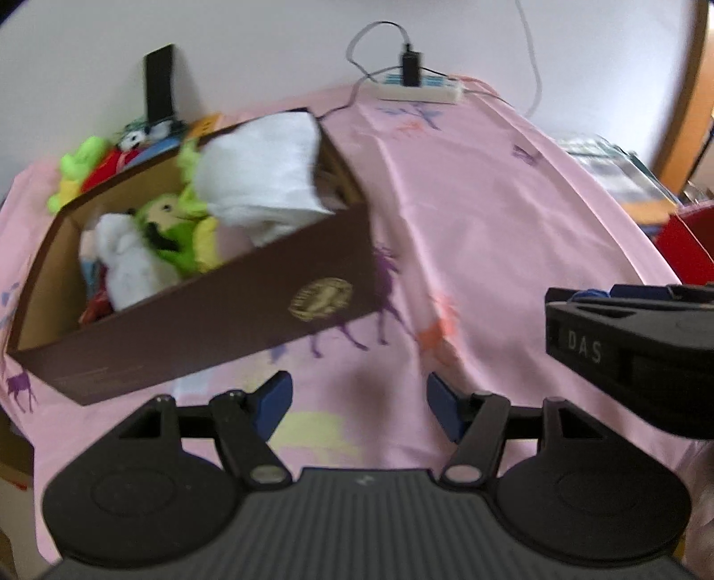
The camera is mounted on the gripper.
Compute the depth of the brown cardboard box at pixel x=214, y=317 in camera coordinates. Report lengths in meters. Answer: It's roughly 0.186 m from the lens.
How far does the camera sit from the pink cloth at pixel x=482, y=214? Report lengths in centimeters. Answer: 33.1 cm from the camera.
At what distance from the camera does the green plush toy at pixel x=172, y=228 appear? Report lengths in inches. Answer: The green plush toy at pixel x=172, y=228 sits about 10.0 in away.
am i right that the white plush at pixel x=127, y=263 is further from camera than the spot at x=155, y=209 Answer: No
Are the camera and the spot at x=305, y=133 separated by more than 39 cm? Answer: No
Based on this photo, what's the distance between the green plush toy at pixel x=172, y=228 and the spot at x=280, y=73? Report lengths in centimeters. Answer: About 47.4 cm, straight-line.
